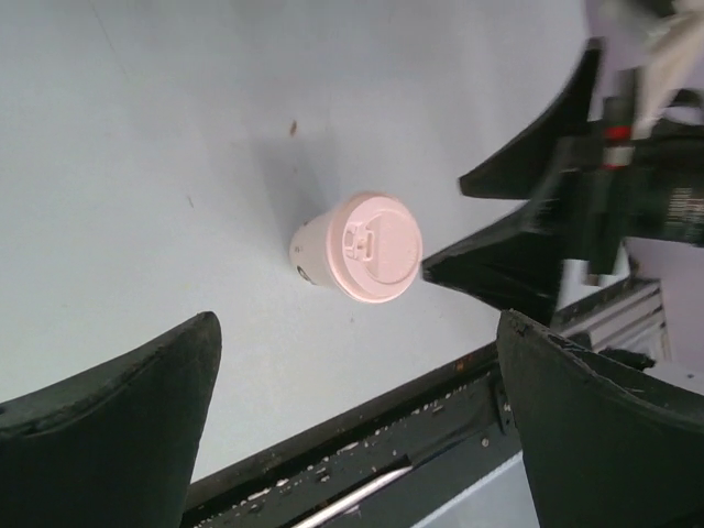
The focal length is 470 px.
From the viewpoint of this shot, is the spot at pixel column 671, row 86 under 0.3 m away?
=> yes
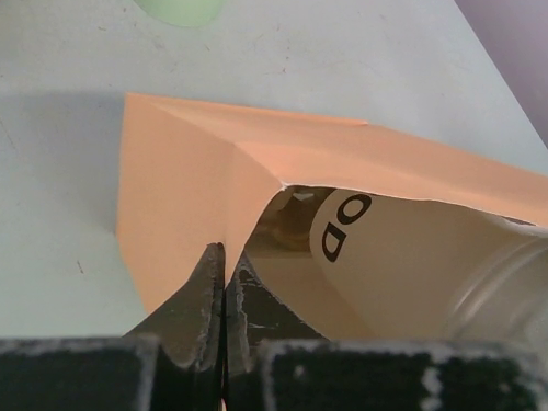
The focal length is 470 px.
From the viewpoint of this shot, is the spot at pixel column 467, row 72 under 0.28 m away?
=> no
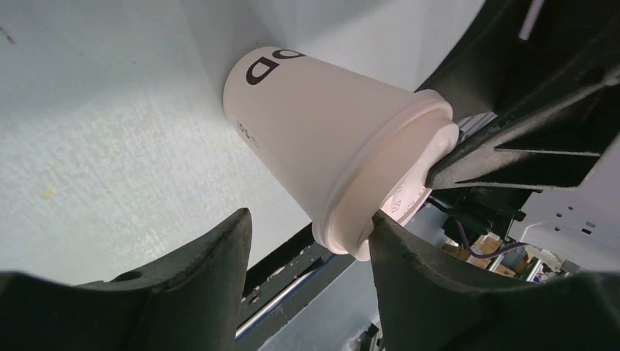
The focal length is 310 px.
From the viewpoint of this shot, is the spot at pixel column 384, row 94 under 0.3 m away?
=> yes
